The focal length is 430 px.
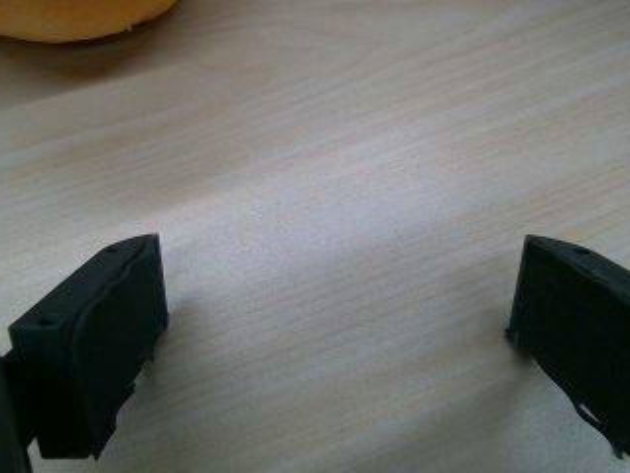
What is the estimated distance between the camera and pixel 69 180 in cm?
12.1

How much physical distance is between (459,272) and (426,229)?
0.014 metres

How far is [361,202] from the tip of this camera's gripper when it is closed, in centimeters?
1.9

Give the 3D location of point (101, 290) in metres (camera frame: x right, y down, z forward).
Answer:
(-0.035, 0.009, 0.068)

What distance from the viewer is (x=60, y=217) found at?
115mm

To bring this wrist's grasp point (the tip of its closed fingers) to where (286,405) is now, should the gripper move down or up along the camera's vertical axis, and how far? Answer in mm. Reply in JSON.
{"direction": "down", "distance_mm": 30}

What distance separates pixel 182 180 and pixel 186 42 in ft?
0.191

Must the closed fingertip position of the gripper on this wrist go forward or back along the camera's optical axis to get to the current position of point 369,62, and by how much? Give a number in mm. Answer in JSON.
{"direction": "forward", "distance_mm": 31}

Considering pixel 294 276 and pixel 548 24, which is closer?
pixel 294 276

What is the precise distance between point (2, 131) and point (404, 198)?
4.89 inches

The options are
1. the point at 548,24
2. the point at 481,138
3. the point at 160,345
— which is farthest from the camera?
the point at 548,24

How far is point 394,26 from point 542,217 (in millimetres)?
85

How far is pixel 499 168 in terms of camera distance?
0.126m

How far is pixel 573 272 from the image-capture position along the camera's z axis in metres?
0.075

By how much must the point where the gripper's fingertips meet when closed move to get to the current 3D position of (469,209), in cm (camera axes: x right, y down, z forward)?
(3.7, -1.5, 0.5)

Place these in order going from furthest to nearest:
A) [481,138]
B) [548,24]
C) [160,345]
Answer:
1. [548,24]
2. [481,138]
3. [160,345]

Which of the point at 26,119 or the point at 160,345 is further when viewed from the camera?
the point at 26,119

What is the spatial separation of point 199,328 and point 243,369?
0.049ft

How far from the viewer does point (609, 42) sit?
15.1 centimetres

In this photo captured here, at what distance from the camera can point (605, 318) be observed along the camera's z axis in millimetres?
68

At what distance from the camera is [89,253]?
110mm

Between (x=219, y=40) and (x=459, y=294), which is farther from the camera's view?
(x=219, y=40)

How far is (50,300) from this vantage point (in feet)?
0.214

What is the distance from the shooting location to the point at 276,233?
115 mm

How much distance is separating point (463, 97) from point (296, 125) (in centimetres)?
5.5

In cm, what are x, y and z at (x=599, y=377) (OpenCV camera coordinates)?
(4.6, 2.3, 7.0)

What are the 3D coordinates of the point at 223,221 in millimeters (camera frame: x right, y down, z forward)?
(-25, -4, 116)
